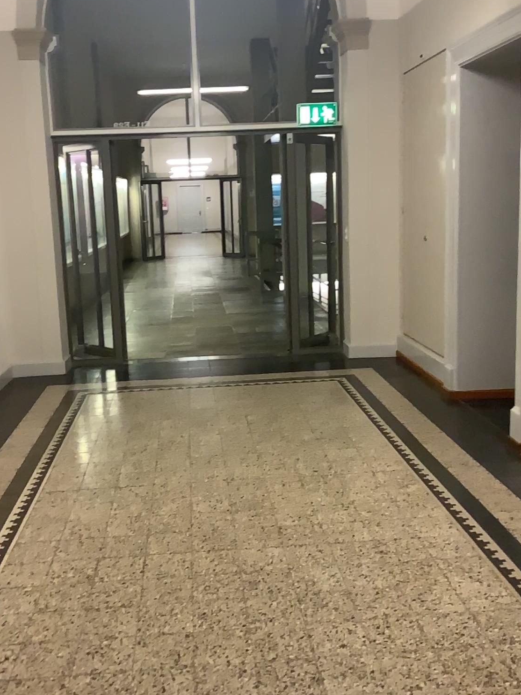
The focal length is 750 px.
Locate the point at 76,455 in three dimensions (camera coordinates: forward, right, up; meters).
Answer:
(4.44, -1.09, -0.64)

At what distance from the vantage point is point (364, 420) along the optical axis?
502 cm

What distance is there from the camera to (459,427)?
4776mm

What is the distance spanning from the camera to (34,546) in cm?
332

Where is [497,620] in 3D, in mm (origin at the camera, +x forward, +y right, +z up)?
(2716, 829, -956)

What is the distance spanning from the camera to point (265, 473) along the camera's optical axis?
13.6ft

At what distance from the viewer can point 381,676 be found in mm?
2424

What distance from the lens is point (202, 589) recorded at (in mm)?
2961

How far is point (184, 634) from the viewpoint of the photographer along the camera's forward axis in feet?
8.72

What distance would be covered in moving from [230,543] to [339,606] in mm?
679

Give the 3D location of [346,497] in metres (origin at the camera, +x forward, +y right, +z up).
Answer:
(3.81, 0.43, -0.75)

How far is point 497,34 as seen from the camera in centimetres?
430

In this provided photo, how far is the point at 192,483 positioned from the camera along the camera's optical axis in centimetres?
402
